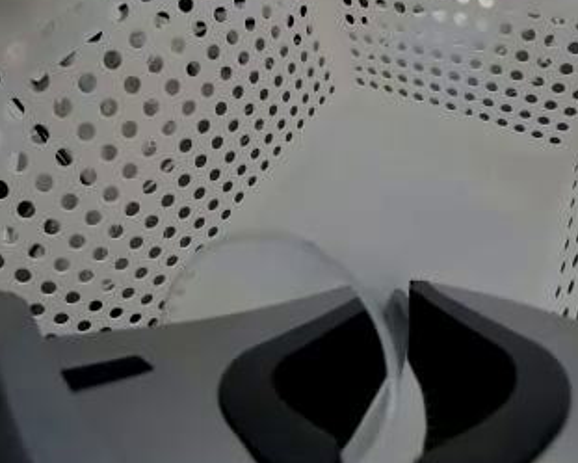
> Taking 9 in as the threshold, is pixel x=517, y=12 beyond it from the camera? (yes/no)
No.
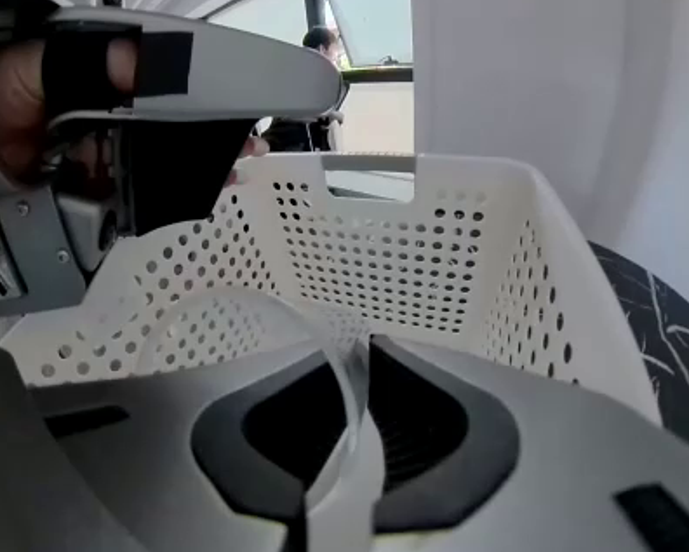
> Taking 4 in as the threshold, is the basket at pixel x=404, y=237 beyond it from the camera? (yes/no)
Yes.
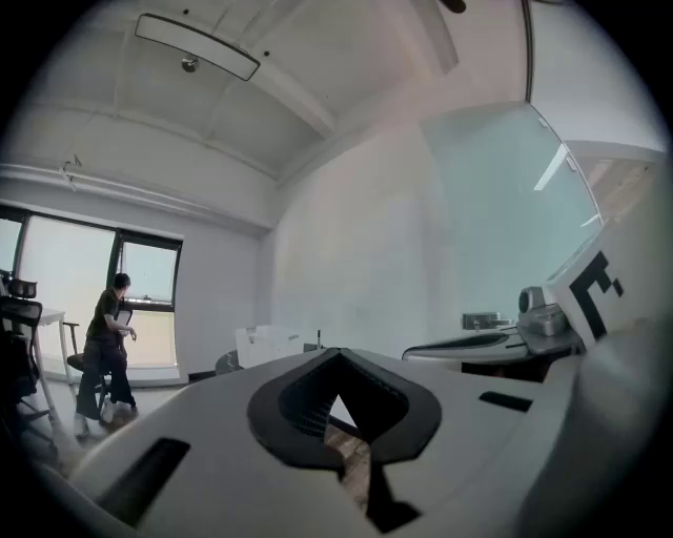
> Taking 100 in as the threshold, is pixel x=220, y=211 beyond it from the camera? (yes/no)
No.
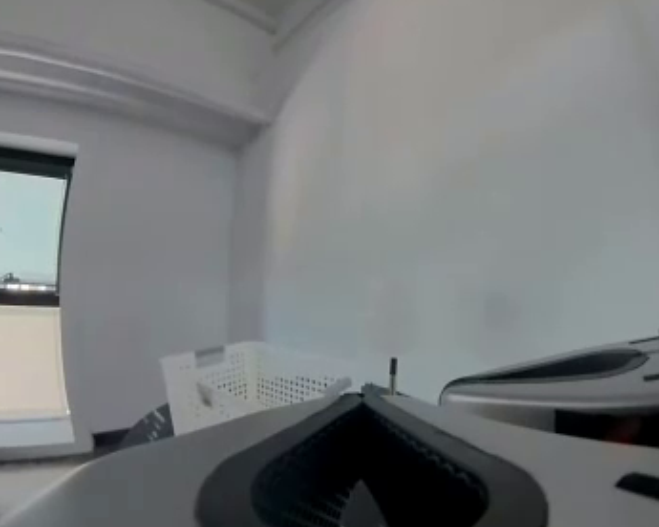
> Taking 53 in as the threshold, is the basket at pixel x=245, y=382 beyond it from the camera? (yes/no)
No.
